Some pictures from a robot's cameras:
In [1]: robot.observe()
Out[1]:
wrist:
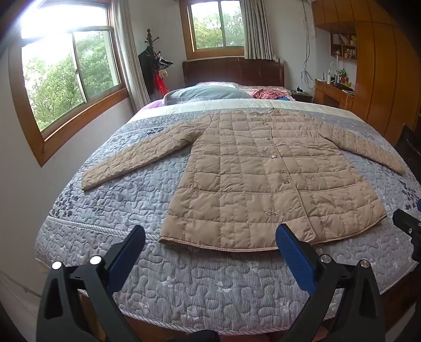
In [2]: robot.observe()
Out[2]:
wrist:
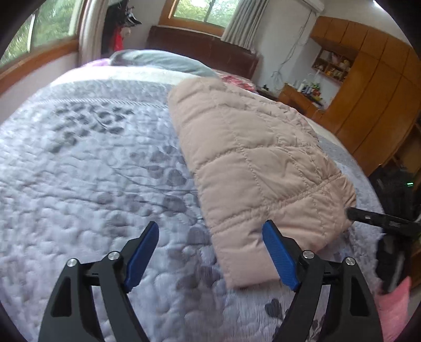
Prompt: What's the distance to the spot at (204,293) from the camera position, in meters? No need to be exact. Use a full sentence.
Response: The z-distance from the camera to the spot at (204,293) is 0.12 meters.

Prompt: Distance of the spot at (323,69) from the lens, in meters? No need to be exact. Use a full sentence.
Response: The spot at (323,69) appears at a camera distance of 1.82 meters.

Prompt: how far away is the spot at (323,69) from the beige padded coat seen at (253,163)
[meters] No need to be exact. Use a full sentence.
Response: The spot at (323,69) lies at a distance from the beige padded coat seen at (253,163) of about 3.22 meters.

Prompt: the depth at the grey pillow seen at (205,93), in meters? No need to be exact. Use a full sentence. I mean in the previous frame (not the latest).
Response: Along the camera's viewing axis, the grey pillow seen at (205,93) is 1.07 meters out.

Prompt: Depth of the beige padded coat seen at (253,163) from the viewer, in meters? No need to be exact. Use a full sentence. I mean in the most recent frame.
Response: The depth at the beige padded coat seen at (253,163) is 0.13 meters.

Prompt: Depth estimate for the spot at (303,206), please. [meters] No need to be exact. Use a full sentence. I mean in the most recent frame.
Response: The spot at (303,206) appears at a camera distance of 0.12 meters.

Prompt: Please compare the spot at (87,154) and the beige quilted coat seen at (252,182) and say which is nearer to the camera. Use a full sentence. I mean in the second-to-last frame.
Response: In the comparison between the spot at (87,154) and the beige quilted coat seen at (252,182), the closer to the camera is the beige quilted coat seen at (252,182).

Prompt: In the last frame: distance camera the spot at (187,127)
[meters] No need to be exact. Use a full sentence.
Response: The camera sees the spot at (187,127) at a depth of 0.18 meters.

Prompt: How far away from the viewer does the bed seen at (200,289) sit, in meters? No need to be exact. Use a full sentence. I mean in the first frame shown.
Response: The camera sees the bed seen at (200,289) at a depth of 0.20 meters.

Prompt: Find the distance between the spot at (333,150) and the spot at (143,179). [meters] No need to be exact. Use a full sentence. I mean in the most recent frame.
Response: Measured in 3D, the distance from the spot at (333,150) to the spot at (143,179) is 0.68 meters.

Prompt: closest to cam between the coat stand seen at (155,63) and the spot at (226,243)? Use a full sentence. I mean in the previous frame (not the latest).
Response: Weighing the coat stand seen at (155,63) against the spot at (226,243) for camera distance, the nearer is the spot at (226,243).

